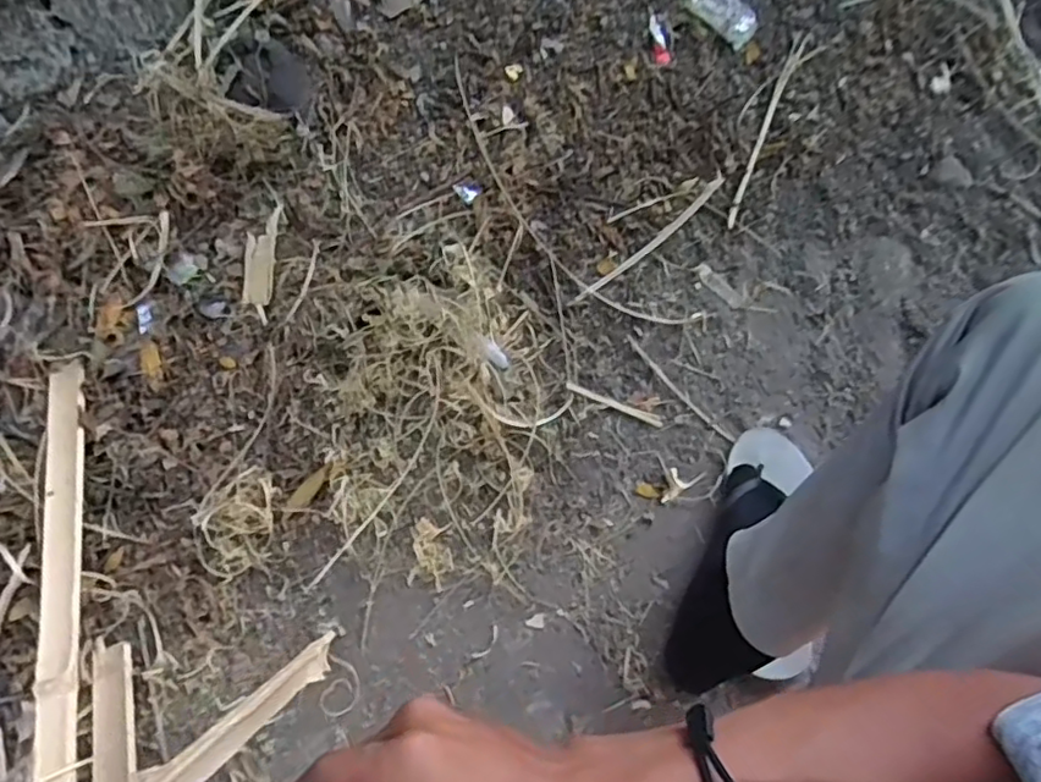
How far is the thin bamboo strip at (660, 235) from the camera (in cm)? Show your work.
Edge pixels: (574, 304), (723, 178)
Physical size ≈ 24.2 cm
Size in pixels = √((723 − 574)² + (304 − 178)²) = 195 px
Focal length ≈ 710 px
Distance = focal length × physical size ÷ size in pixels = 710 × 24.2 ÷ 195 = 88.1 cm
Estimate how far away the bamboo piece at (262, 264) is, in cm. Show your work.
Edge pixels: (278, 204), (264, 324)
Physical size ≈ 13.0 cm
Size in pixels = √((278 − 264)² + (324 − 204)²) = 121 px
Distance = focal length × physical size ÷ size in pixels = 710 × 13.0 ÷ 121 = 76.3 cm
